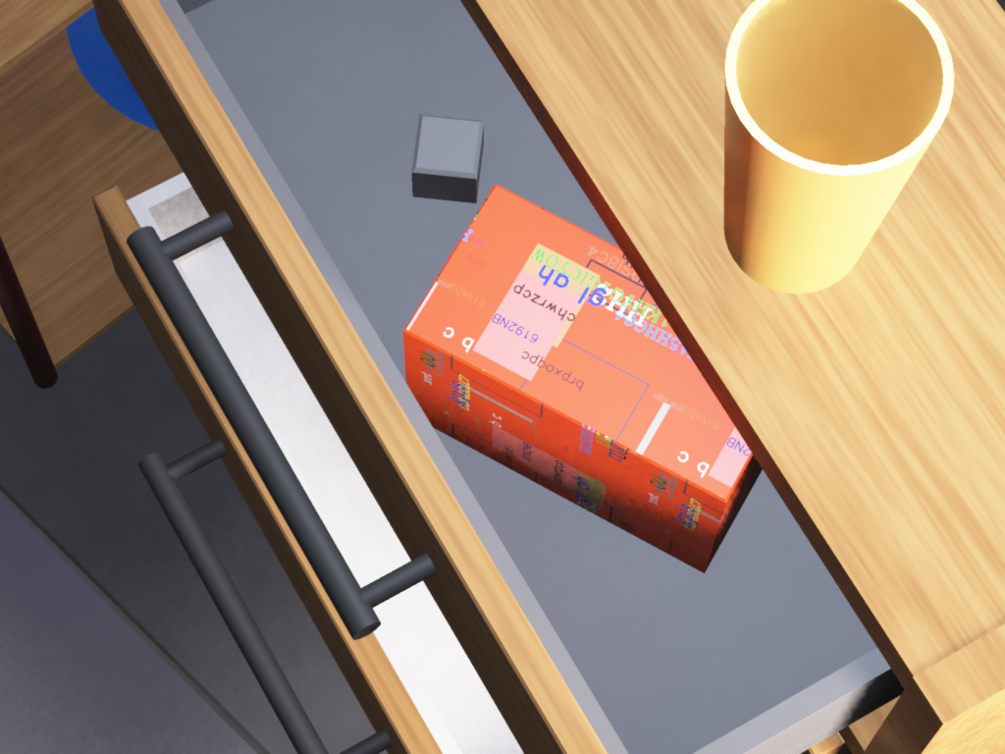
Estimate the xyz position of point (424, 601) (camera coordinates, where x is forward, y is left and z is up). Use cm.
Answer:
(110.4, 3.4, -9.7)

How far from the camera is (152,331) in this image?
1.130m

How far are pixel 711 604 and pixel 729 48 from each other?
0.770 feet

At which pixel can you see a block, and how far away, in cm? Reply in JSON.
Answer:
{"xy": [448, 158], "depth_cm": 92.6}

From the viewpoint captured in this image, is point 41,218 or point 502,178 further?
point 41,218

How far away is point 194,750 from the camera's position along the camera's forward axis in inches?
83.74

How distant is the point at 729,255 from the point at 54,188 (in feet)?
2.205

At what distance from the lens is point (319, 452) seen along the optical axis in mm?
1128

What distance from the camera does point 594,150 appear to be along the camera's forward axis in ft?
2.768

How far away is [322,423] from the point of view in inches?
44.62

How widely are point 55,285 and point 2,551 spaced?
2.750 ft

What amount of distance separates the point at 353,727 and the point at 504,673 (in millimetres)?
505

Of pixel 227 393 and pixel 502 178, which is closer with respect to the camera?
pixel 227 393

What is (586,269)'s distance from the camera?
0.849 m

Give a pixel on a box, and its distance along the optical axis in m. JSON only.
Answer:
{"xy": [576, 380], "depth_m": 0.835}

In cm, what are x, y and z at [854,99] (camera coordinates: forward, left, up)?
(79.3, -11.0, 8.7)

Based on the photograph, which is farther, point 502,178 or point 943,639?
point 502,178

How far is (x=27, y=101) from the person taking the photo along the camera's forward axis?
1.435 m

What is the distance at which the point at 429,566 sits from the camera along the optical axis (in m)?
0.850
